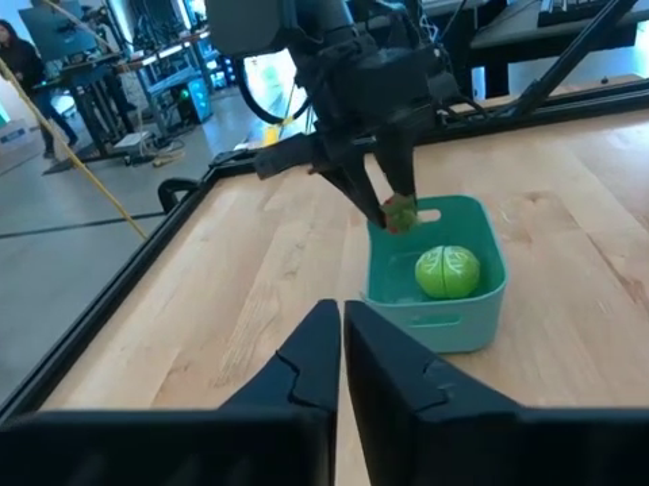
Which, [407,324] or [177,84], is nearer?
[407,324]

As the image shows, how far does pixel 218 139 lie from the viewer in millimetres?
4100

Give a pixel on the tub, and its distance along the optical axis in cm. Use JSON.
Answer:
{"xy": [461, 317], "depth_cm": 30.4}

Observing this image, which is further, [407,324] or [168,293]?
[168,293]

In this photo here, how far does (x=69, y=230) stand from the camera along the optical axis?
2.991 metres

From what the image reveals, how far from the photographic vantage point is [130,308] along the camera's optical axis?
47.5 cm

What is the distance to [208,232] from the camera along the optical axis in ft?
1.963

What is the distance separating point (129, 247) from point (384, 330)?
273.3 centimetres

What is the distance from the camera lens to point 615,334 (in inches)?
12.42

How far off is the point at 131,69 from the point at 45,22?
72.6 cm

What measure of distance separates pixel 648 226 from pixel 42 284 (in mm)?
2750

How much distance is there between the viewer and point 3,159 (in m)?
5.372

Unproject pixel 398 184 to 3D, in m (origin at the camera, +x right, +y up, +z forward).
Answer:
(0.061, 0.049, 0.371)

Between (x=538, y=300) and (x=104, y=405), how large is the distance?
14.50 inches

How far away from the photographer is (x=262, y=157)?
0.315 metres

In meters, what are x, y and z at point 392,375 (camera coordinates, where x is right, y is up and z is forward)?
(0.011, -0.021, 0.069)

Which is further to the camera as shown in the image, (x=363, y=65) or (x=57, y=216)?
(x=57, y=216)

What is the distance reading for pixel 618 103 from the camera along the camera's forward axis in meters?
0.643
